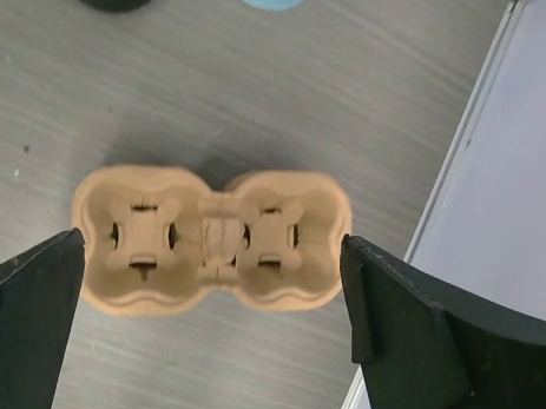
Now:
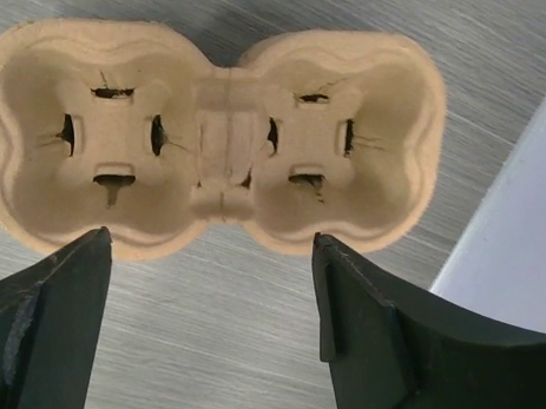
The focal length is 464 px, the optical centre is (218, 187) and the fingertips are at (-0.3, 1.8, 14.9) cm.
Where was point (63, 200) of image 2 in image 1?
[111, 278]
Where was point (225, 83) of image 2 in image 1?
[220, 201]
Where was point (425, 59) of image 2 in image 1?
[335, 187]
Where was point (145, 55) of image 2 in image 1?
[170, 185]
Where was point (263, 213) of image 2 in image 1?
[244, 283]
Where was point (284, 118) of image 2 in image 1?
[254, 223]
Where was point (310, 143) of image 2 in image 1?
[271, 239]
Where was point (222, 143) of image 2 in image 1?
[218, 237]
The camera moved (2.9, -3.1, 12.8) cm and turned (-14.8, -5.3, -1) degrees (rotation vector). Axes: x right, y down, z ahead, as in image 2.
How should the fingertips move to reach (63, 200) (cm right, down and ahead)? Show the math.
In image 1: (111, 278)
Lens distortion: small
Corrected for the turn = (111, 278) rotated by (14.8, 5.3, 1) degrees = (156, 155)
Disparity in x = 156 - 63 = 93 px
Pixels from centre = 156 - 218 = -62 px
Depth = (focal length × move right - pixels from centre × move ahead) / disparity = (464 × 2.9 - (-62) × 12.8) / 93 = (1345.6 - (-793.6)) / 93 = 2139.2 / 93 = 23.0 cm
Right of the camera = (x - centre x) × depth / focal length = (63 - 218) × 23.0 / 464 = -7.7 cm
Down from the camera = (y - centre y) × depth / focal length = (200 - 187) × 23.0 / 464 = 0.6 cm
Offset = (right, down, depth) - fingertips = (-7.7, 0.6, 23.0) - (-0.3, 1.8, 14.9) = (-7.4, -1.2, 8.1) cm
Would the fingertips close on that exact spot? no
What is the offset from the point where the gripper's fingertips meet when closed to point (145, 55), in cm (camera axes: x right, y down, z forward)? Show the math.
In image 1: (170, 185)
Lens distortion: small
Corrected for the turn = (170, 185) rotated by (14.8, 5.3, 1) degrees = (214, 62)
Disparity in x = 214 - 145 = 69 px
Pixels from centre = 214 - 218 = -4 px
Depth = (focal length × move right - pixels from centre × move ahead) / disparity = (464 × 2.9 - (-4) × 12.8) / 69 = (1345.6 - (-51.2)) / 69 = 1396.8 / 69 = 20.2 cm
Right of the camera = (x - centre x) × depth / focal length = (145 - 218) × 20.2 / 464 = -3.2 cm
Down from the camera = (y - centre y) × depth / focal length = (55 - 187) × 20.2 / 464 = -5.7 cm
Offset = (right, down, depth) - fingertips = (-3.2, -5.7, 20.2) - (-0.3, 1.8, 14.9) = (-2.9, -7.5, 5.3) cm
Would the fingertips close on that exact spot? no
